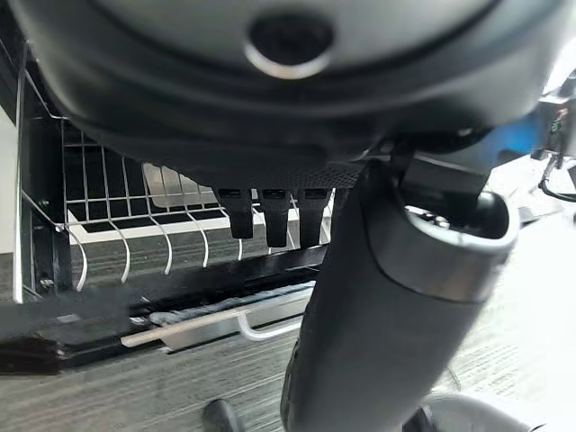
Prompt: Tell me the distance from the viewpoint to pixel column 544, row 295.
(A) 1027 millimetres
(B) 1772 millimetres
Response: A

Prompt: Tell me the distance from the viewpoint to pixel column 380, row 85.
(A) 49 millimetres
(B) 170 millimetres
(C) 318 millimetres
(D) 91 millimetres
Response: A

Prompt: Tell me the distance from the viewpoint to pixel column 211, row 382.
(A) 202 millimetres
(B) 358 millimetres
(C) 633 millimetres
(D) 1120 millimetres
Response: C

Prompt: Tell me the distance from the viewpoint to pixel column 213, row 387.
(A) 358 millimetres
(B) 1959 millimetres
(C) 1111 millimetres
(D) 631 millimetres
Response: D

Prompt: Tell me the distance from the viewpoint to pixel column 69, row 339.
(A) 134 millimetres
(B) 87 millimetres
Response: A

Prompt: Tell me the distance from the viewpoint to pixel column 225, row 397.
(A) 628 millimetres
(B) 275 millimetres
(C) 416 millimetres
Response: A

